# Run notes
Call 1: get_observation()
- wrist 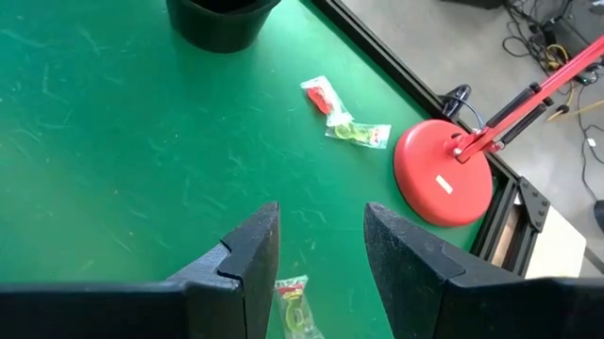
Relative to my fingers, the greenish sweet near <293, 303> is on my left.
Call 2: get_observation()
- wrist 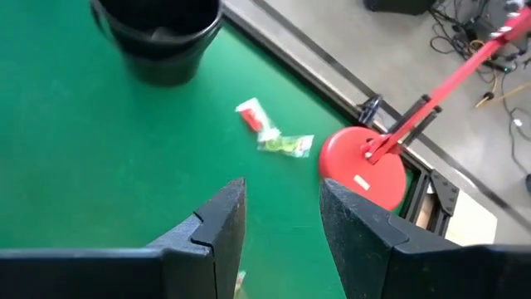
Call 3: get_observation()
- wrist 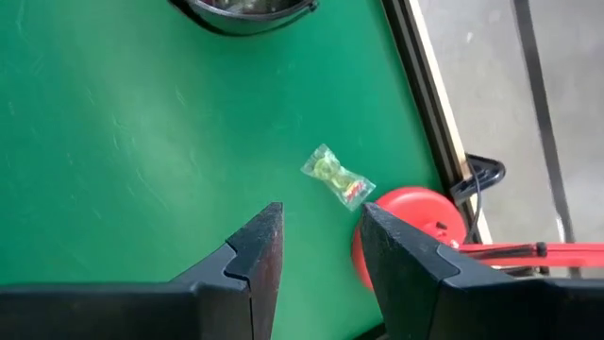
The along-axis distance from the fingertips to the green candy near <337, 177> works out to 23.1 centimetres.
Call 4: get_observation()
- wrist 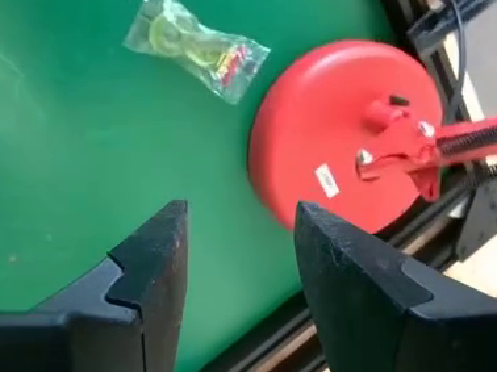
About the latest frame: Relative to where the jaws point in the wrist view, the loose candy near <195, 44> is 2.6 centimetres up.
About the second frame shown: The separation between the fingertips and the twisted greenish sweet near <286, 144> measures 30.2 centimetres.
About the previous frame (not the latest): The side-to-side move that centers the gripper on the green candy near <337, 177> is 3.1 centimetres to the right.
